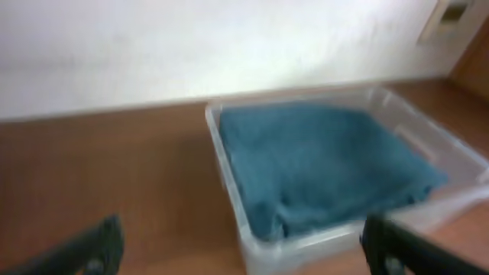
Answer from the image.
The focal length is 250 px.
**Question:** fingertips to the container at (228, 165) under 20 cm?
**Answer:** No.

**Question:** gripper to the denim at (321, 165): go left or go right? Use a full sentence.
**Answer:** Aligning the TCP with the denim at (321, 165) requires a shift to the right.

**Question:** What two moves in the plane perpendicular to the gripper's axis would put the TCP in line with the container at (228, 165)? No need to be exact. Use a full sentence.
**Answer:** The alignment correction needed for the container at (228, 165) in the gripper frame is 2 cm left and 11 cm down.

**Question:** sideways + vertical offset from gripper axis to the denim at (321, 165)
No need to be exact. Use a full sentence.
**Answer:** In gripper coordinates, pointing the fingers straight at the denim at (321, 165) calls for a shift of 11 cm right and 12 cm down.

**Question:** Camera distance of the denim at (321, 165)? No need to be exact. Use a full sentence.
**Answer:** The z-distance from the camera to the denim at (321, 165) is 36 cm.

